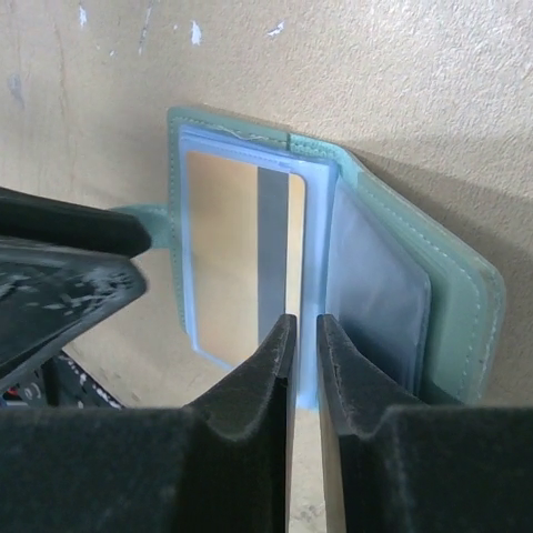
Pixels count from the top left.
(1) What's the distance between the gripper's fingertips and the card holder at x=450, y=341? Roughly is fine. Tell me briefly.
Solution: approx 5 cm
